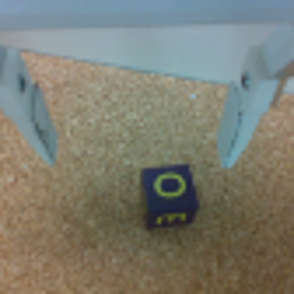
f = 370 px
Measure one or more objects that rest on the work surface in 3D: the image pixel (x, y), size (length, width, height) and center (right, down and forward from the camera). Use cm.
- dark purple letter cube: [169, 194]; [3.7, 3.6, 3.4]; [1.5, 3.8, 27.3] cm

